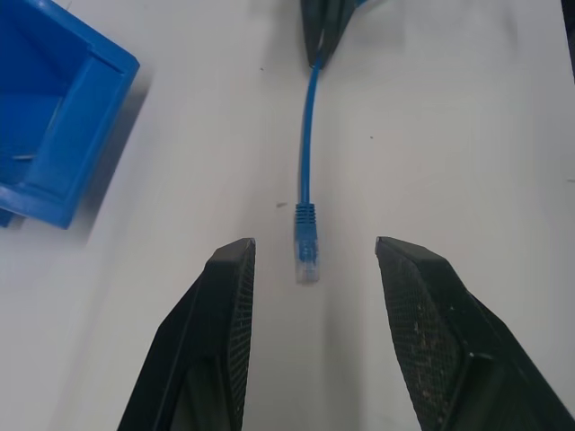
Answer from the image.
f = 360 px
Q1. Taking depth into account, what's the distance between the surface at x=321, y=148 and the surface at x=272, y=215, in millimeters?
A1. About 53 millimeters

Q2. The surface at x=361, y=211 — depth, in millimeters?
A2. About 199 millimeters

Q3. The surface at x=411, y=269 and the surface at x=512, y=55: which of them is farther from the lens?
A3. The surface at x=512, y=55

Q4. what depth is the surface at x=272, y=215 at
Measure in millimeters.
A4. About 205 millimeters

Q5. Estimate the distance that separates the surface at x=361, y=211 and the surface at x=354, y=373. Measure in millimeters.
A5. About 84 millimeters

